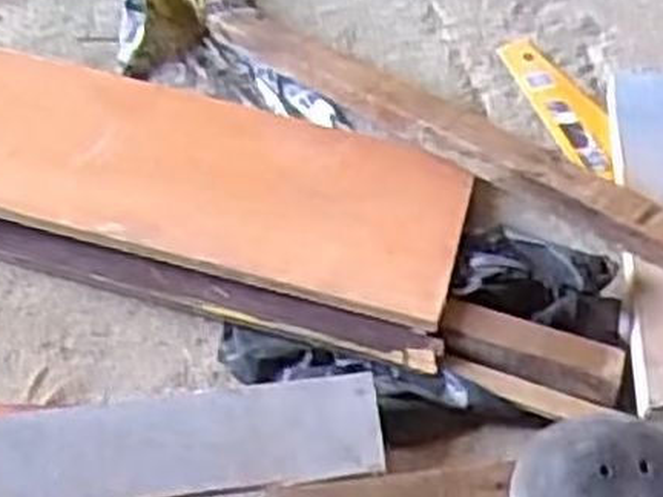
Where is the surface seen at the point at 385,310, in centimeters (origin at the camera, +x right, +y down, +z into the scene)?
(3.5, 4.0, 69.0)

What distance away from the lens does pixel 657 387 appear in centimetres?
66.4

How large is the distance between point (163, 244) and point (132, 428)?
0.429 feet

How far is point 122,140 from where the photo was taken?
0.768 m

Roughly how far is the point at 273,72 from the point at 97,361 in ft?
0.915

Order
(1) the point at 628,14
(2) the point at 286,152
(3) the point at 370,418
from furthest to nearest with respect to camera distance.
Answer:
(1) the point at 628,14, (2) the point at 286,152, (3) the point at 370,418

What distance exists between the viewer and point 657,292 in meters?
0.721

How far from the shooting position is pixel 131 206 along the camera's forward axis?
2.381 ft

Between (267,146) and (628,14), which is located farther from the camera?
(628,14)

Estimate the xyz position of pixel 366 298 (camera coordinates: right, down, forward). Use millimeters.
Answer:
(22, 32, 693)

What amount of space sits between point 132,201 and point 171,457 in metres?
0.188

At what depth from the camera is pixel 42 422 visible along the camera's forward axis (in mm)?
632

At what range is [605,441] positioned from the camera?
59.6 cm

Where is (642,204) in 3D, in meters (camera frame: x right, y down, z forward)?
(0.208, -0.029, 0.735)

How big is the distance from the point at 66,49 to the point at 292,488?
42.7 cm

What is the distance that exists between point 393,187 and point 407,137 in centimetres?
4.8

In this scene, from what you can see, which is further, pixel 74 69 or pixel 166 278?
pixel 74 69

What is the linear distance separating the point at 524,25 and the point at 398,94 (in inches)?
7.09

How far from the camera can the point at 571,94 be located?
34.53 inches

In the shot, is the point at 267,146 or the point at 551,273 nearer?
the point at 551,273

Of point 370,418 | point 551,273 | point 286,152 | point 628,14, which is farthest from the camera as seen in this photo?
point 628,14

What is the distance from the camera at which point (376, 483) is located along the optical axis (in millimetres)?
632

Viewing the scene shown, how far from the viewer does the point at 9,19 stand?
2.900 ft
